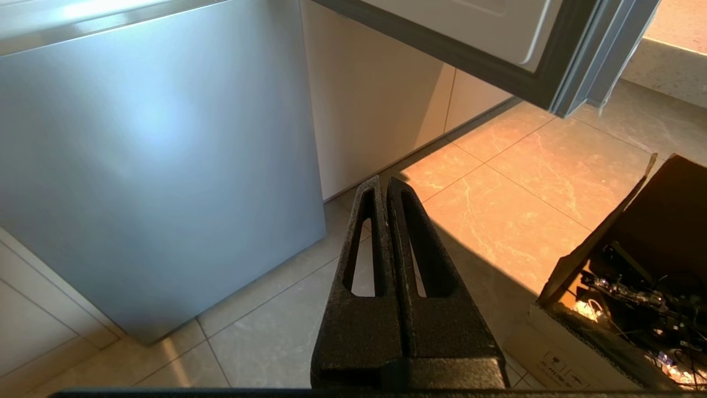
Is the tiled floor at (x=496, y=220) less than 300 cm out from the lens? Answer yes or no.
yes
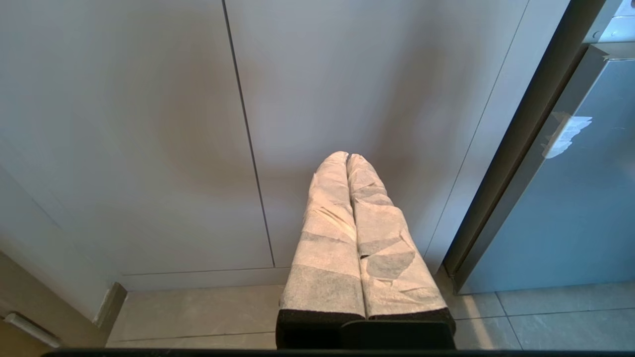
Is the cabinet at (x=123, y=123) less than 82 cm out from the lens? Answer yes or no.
yes
